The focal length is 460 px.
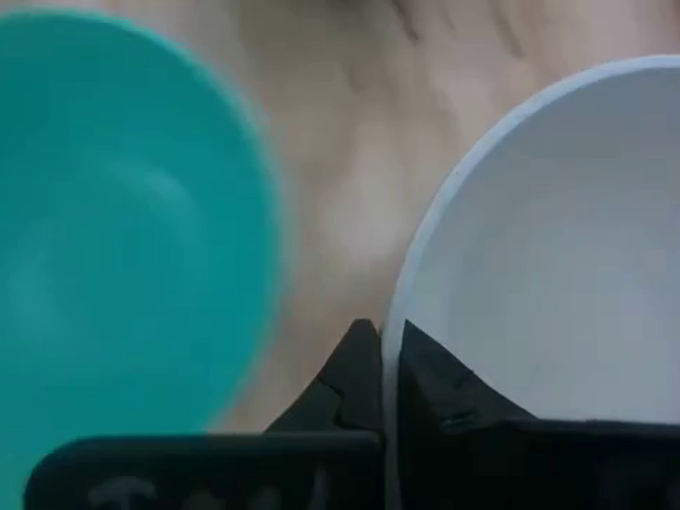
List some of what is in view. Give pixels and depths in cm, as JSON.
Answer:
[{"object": "white bowl", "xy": [581, 255], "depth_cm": 13.2}]

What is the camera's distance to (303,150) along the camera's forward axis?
0.22 m

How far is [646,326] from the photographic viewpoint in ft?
0.45

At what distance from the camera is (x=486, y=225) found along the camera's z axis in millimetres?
122

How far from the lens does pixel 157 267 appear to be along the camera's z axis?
193 mm

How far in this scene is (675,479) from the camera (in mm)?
36

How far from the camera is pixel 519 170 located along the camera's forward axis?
0.12 meters

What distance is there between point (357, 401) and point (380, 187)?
0.528ft

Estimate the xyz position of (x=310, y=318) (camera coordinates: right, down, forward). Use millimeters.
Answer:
(-13, 28, 206)

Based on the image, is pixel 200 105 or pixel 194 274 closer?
pixel 200 105

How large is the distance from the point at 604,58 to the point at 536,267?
0.545 feet

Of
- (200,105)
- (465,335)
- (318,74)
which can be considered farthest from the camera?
(318,74)

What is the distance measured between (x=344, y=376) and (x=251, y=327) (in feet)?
0.25

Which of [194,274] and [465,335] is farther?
[194,274]

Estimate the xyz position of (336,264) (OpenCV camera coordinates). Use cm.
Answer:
(-0.2, 0.4, 21.0)

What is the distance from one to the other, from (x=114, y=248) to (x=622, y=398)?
7.63 inches

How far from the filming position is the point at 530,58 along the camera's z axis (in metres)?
0.23

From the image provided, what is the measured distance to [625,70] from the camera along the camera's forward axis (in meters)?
0.10
